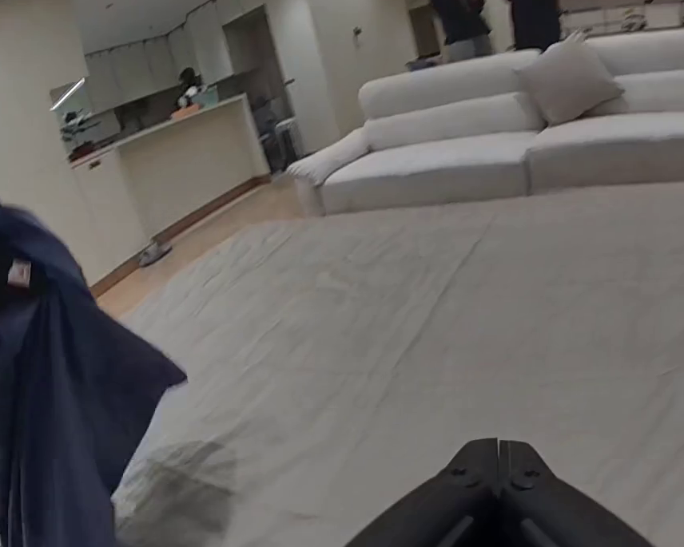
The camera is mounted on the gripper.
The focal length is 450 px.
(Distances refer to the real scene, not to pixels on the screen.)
> Tell me how far it is between pixel 614,47 and pixel 680,499. Spell it out.
two hundred thirty-two centimetres
> how far is pixel 109,186 from pixel 645,528 in real life
Spell it out.
three hundred eighty-eight centimetres
> Checking: how far is pixel 680,499 from my camera right now? Spell it out.
twenty-seven centimetres
